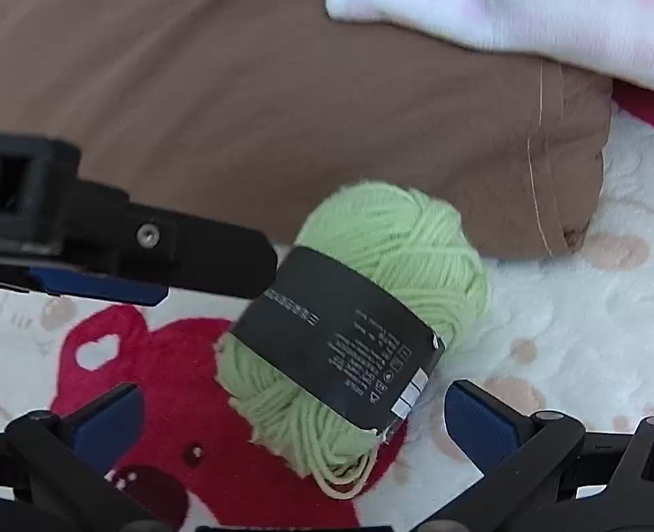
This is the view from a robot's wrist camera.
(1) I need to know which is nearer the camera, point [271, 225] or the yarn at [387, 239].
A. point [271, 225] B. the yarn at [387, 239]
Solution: B
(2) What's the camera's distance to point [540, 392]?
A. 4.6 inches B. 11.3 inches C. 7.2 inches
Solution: C
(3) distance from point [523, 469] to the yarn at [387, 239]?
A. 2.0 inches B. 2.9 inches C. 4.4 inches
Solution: C
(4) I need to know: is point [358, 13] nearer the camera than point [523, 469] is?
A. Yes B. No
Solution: B
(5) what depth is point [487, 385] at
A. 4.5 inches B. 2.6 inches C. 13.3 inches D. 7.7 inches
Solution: D
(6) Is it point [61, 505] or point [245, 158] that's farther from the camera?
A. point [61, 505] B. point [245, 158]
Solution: B
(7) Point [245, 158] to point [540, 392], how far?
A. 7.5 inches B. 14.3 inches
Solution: A
